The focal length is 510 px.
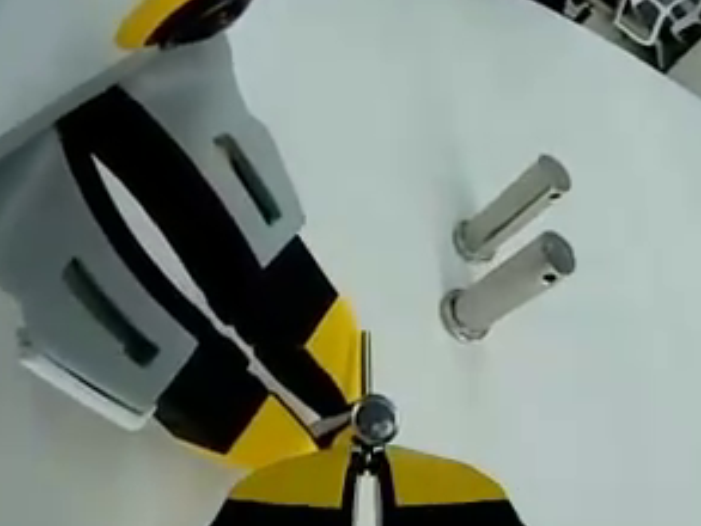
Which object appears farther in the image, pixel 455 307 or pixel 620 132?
pixel 620 132

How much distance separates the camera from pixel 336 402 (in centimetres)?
13.7

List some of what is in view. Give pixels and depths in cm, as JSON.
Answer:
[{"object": "cotter pin", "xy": [364, 367], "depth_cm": 14.6}]

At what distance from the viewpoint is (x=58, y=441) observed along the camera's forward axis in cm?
13.7

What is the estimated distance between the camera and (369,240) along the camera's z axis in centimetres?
22.6

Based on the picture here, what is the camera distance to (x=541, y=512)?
0.196m

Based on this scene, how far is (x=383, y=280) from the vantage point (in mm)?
220

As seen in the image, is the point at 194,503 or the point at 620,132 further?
the point at 620,132

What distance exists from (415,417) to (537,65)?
1.085 ft

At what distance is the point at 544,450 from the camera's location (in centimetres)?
21.3

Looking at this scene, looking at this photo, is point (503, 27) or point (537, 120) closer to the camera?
point (537, 120)

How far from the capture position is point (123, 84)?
95 millimetres

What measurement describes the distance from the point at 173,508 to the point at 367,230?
0.468ft

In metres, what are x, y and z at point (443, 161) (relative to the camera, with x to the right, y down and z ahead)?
(0.052, -0.056, 0.275)

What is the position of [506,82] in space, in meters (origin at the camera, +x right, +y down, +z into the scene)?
(0.117, -0.134, 0.350)

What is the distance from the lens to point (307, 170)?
230 millimetres

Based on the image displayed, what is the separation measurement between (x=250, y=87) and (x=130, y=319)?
0.176m

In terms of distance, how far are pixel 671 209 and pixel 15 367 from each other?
472mm
